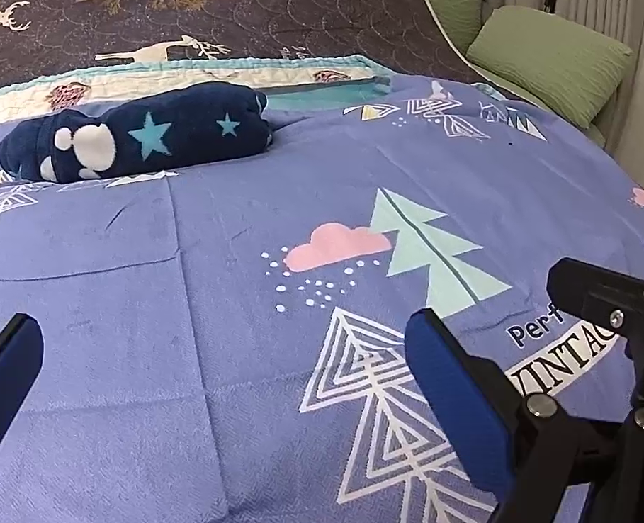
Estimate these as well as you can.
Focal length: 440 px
Input: I'd like to know which is nearer the camera: the bed at 203,297 or the headboard at 161,8.
Output: The bed.
Input: Distance between the bed at 203,297 and the headboard at 161,8 please
In inches, please.
Output: 37.5 inches.
Input: What is the Euclidean distance between the spot at 439,229 and the spot at 263,282 (inches)?
Output: 6.5 inches.
Input: The spot at 439,229 or the spot at 275,314: which one is nearer the camera?
Output: The spot at 275,314.
Input: I'm trying to figure out if the spot at 138,317 or the spot at 499,417 is closer to the camera. Which?
Output: The spot at 499,417.
Input: How far away does the spot at 81,37 sit from the point where this was shot (inches)?
Output: 32.4 inches.
